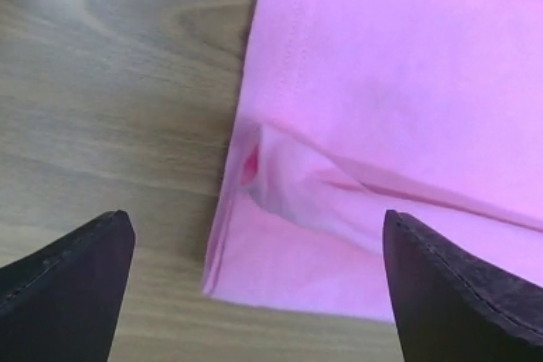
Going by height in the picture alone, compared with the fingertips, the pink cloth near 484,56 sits higher.
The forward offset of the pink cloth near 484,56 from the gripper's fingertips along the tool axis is 3.5in.
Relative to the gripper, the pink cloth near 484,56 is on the right.
